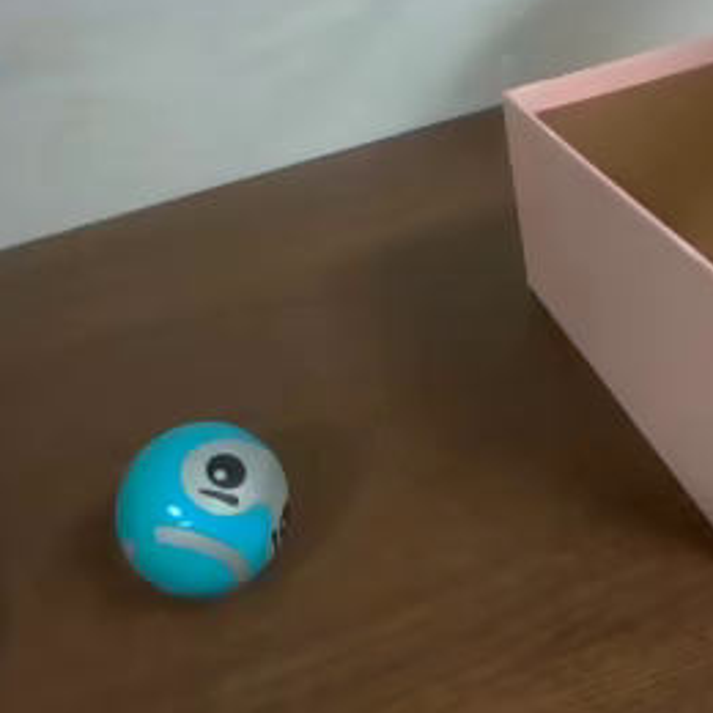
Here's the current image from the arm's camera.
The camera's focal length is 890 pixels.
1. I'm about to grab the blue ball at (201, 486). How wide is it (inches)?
About 2 inches, judging by the image.
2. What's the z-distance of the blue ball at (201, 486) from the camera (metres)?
About 0.29 metres from the camera.
